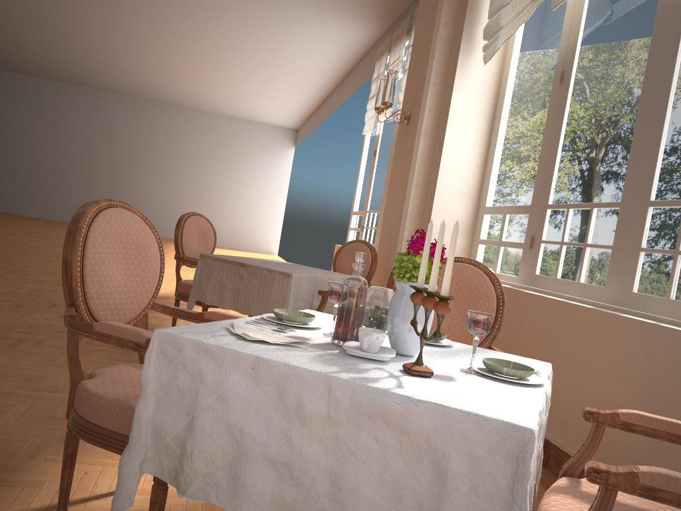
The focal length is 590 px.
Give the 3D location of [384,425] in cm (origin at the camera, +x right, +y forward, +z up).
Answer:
(8, 104, -29)

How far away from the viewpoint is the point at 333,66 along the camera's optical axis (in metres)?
10.9

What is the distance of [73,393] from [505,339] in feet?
7.98

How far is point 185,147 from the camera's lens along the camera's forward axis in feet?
58.7

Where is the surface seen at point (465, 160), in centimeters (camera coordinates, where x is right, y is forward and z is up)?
(91, 432, 75)

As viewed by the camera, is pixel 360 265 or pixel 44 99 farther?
pixel 44 99

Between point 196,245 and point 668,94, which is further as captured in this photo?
point 196,245

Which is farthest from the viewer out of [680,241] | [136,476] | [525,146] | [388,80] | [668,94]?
[388,80]

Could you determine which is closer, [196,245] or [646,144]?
[646,144]

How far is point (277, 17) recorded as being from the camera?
347 inches

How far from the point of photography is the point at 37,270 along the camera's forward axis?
6591 millimetres

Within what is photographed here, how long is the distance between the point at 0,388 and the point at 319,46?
839 cm

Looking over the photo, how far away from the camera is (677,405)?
2114 mm

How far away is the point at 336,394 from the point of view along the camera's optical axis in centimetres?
108

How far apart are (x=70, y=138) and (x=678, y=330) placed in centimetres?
1806

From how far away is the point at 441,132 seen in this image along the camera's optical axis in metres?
4.35

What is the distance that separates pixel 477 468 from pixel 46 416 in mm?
2073

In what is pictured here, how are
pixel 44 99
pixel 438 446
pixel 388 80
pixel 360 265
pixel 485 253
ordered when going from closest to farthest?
pixel 438 446 → pixel 360 265 → pixel 485 253 → pixel 388 80 → pixel 44 99

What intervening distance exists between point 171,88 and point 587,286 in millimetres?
14364

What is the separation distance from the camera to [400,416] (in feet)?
3.36

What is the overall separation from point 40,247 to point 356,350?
908 cm

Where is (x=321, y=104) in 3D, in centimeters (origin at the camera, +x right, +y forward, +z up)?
(-45, 1414, 378)

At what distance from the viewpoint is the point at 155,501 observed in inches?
55.8
